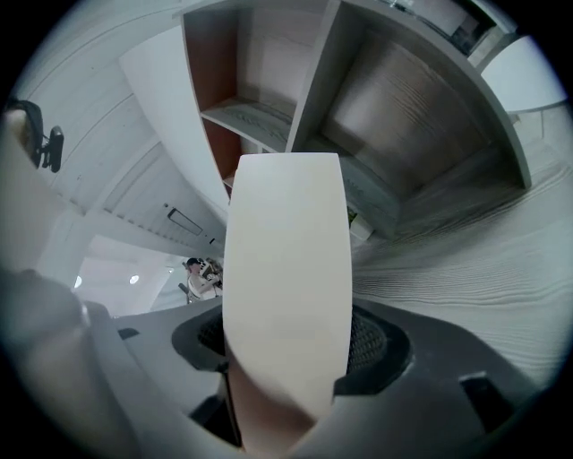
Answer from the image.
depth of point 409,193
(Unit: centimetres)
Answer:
Approximately 25.1 cm.
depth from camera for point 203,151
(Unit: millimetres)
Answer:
728 mm.
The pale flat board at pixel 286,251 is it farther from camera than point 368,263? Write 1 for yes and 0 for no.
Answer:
0
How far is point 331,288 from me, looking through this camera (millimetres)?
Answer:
It's about 72 mm away.
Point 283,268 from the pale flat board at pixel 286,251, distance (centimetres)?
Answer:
Close to 1.0 cm.
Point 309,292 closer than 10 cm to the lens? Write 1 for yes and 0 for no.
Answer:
1
